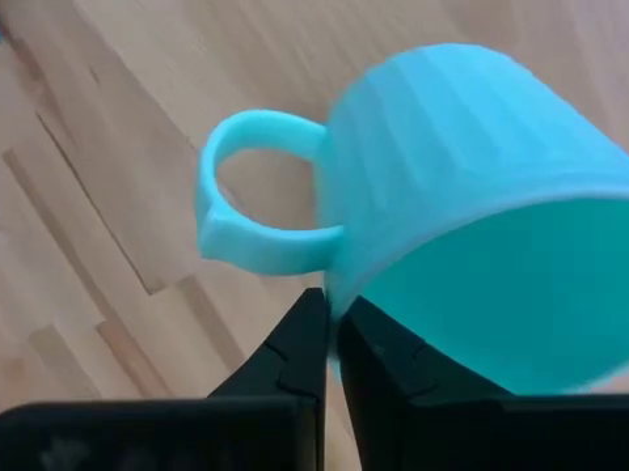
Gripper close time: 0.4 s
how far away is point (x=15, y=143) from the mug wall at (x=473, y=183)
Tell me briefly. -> Roughly 37.0 centimetres.
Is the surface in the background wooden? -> Yes, it looks like light wood.
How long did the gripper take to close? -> 0.4 s
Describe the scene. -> A turquoise mug with a loop handle is tilted on its side, with its open rim facing the camera. Black gripper fingers at the bottom of the view meet at the mug's rim. Behind it is a light wood surface made of joined strips.
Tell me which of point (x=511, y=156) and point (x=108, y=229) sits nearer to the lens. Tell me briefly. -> I'd say point (x=511, y=156).
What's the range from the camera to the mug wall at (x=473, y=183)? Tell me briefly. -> 8.5 centimetres.
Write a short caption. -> Gripper at the rim of a turquoise mug
